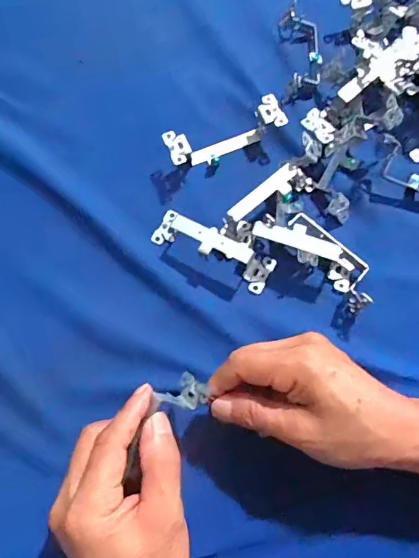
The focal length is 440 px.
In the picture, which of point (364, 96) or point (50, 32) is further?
point (50, 32)

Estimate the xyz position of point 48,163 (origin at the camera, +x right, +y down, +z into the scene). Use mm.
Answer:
(-146, -105, 403)

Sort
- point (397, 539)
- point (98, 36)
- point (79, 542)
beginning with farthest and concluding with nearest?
point (98, 36) > point (397, 539) > point (79, 542)

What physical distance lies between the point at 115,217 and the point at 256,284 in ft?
0.450

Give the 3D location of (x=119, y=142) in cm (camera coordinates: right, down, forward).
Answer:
(-8.4, -12.6, 41.1)

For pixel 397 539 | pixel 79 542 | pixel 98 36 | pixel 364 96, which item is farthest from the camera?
pixel 98 36

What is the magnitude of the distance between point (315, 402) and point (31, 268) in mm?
254

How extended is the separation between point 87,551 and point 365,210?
0.323 meters

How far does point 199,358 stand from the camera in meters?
0.350

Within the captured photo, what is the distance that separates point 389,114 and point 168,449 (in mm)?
312

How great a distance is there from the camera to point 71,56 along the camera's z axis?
1.447 ft

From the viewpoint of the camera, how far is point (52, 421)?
336 mm

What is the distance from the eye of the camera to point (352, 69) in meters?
0.398

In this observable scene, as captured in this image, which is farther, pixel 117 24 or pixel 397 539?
pixel 117 24

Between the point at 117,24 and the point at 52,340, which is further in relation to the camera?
the point at 117,24

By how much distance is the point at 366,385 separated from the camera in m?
0.282

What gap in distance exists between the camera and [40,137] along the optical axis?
412 millimetres

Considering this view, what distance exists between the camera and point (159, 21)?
45.1 centimetres

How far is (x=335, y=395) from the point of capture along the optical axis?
266 mm

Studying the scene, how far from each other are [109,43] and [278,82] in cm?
17.2

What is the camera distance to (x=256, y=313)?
361 mm

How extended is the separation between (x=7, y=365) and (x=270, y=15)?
1.372 feet

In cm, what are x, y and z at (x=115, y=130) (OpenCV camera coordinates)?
(-8.8, -13.9, 41.3)
